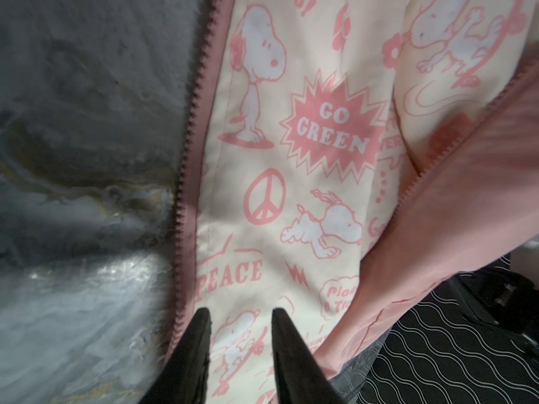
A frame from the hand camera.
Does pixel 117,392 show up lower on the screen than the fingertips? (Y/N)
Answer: Y.
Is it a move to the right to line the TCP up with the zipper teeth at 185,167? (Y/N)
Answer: N
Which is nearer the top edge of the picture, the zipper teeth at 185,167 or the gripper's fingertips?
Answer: The zipper teeth at 185,167 is closer to the top edge than the gripper's fingertips.
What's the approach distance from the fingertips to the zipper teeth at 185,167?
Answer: Close to 31 millimetres.
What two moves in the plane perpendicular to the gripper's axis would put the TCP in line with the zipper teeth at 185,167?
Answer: Move 24 millimetres to the left and 53 millimetres up.
